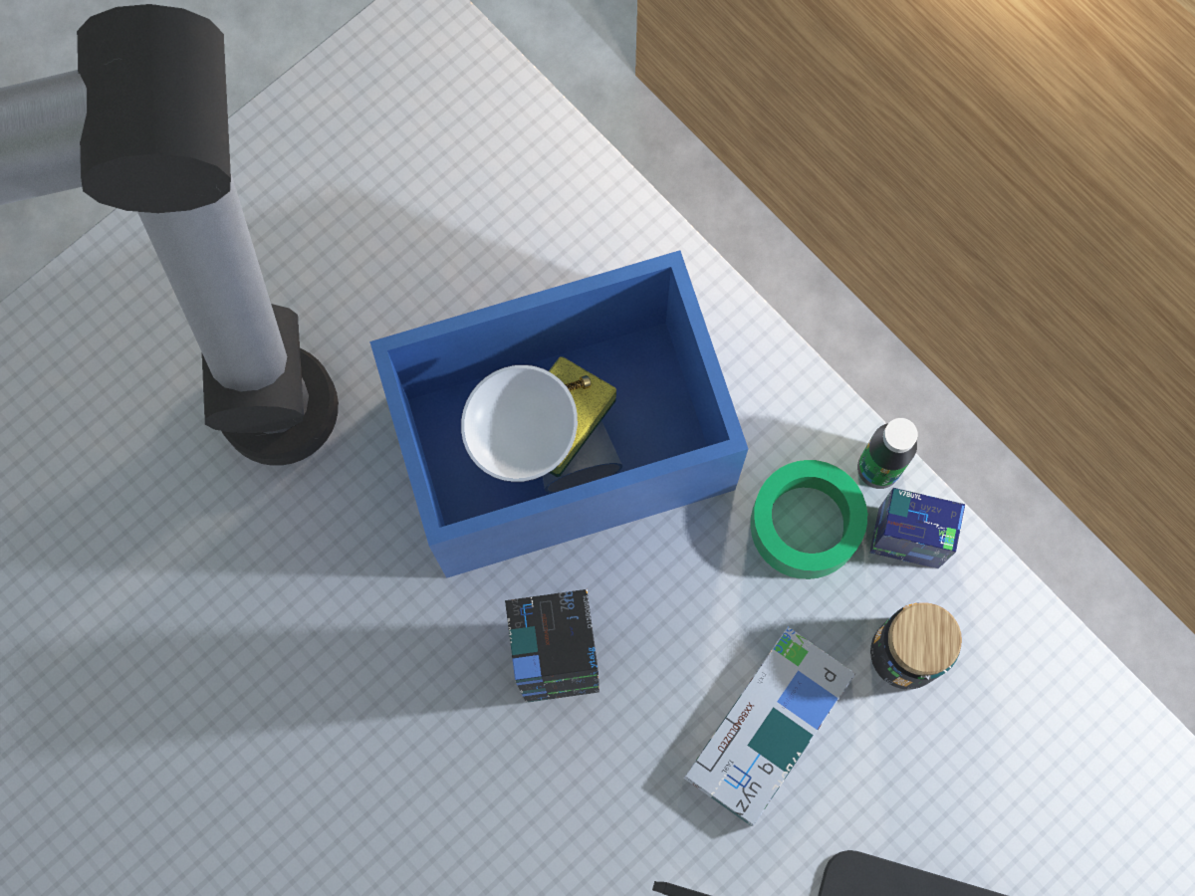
Question: Is the distance from the camera to the box at pixel (553, 645) smaller than the distance from the camera to the spot at pixel (714, 274)? Reply YES or NO.
Answer: YES

Question: From where this photo was taken, how far away is the jar at pixel (916, 645)?
Answer: The camera is 5.1 feet from the jar at pixel (916, 645).

Question: How much is the distance from the jar at pixel (916, 645) to the box at pixel (553, 645)?
Answer: approx 1.1 feet

Question: What's the depth to the bottle at pixel (888, 453)?
Answer: I'd say 5.3 feet.

Question: How far is the spot at pixel (811, 684) from me, looking through this camera?
Answer: Roughly 5.4 feet.

Question: Is it the spot at pixel (678, 36) or the spot at pixel (121, 48) that's closer to the camera?
Answer: The spot at pixel (121, 48) is closest.

Question: Calculate the distance from the bottle at pixel (888, 453) to the spot at pixel (678, 36).
Answer: I get 3.2 feet.

